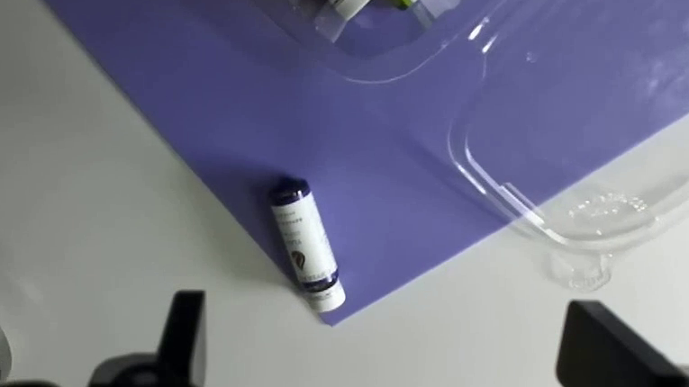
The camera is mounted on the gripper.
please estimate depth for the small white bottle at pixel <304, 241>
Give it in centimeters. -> 36.9 centimeters
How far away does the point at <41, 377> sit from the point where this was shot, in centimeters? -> 44.5 centimeters
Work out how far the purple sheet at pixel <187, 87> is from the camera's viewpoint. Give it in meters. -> 0.363 meters
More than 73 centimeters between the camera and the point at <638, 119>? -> Nope
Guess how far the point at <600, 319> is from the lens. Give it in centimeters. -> 15.2 centimeters
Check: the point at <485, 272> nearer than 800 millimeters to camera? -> Yep
